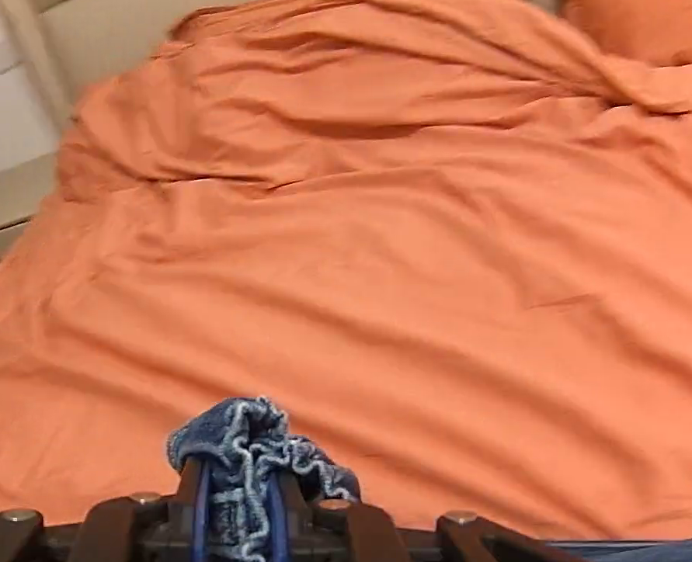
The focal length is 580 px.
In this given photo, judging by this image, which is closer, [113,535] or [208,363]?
[113,535]

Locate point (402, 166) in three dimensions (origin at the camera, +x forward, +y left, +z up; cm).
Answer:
(74.5, -7.6, 14.9)

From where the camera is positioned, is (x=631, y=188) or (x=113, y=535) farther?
(x=631, y=188)

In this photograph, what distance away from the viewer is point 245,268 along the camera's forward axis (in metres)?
0.675

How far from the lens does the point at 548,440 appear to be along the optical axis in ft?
1.370

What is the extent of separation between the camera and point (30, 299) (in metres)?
0.761

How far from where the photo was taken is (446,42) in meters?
0.783

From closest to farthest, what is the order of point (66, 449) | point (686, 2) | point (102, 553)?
point (102, 553) < point (66, 449) < point (686, 2)

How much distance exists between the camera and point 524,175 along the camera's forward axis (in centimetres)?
66.9

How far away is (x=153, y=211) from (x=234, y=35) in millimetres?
329

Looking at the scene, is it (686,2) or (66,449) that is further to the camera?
(686,2)

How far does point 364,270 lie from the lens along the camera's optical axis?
622 millimetres

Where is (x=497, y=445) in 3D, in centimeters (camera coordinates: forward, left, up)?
(42.6, -12.1, -12.3)

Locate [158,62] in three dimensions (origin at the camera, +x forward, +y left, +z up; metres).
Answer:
(0.967, 0.327, 0.407)

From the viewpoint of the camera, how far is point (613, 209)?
0.591 meters

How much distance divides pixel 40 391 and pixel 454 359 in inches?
17.96

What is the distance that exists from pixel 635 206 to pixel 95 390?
62.3 cm

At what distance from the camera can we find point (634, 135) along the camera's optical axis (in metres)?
0.660

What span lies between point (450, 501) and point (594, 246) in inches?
11.91

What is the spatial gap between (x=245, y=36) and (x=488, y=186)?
480 mm

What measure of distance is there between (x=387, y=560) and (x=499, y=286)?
503 mm

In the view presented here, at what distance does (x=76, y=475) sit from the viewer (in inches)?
19.54

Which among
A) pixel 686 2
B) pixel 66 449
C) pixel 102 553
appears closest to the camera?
pixel 102 553
